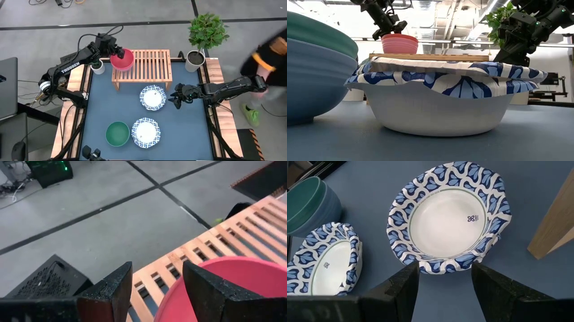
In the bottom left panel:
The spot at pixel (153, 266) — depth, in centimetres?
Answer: 20.8 centimetres
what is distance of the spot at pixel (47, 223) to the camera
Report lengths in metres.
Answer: 1.678 metres
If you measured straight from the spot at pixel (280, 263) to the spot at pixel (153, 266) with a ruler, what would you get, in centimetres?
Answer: 19.9 centimetres
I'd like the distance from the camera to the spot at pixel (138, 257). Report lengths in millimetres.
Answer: 1405 millimetres
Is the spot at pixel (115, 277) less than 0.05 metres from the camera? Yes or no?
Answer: No
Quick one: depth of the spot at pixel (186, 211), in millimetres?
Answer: 1827 millimetres
